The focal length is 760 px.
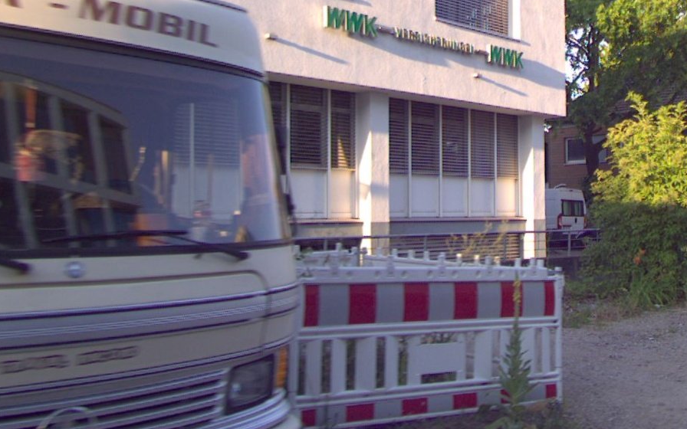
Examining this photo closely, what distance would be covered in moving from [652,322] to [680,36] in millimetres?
19376

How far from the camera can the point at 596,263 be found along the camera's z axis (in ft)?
41.0

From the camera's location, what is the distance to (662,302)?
35.7 ft

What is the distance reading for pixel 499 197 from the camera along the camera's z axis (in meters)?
19.2

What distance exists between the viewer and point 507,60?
58.3ft

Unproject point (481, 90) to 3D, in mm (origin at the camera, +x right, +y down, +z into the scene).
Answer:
(3249, -2781, 17363)

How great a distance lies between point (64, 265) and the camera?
2679mm

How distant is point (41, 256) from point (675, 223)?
10420 millimetres

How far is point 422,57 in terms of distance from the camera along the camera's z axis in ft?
53.1

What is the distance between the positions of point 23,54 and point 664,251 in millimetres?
10472

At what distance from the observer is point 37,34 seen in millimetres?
2856

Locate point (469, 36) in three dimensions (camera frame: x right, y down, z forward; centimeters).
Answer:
(291, -394, 1713)

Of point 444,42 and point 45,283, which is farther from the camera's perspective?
point 444,42

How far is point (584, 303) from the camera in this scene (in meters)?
9.99

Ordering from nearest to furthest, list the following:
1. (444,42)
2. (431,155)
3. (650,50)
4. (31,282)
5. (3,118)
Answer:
(31,282), (3,118), (444,42), (431,155), (650,50)

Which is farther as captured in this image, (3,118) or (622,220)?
(622,220)

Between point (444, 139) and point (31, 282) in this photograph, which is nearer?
point (31, 282)

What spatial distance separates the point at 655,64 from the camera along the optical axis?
26.4 metres

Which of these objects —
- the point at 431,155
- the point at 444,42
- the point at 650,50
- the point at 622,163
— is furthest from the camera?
the point at 650,50

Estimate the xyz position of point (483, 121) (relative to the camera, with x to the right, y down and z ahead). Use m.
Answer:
(3.51, -2.24, 18.62)

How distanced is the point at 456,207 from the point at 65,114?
46.9 feet

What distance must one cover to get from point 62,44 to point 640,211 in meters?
10.5

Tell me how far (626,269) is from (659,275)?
0.51m
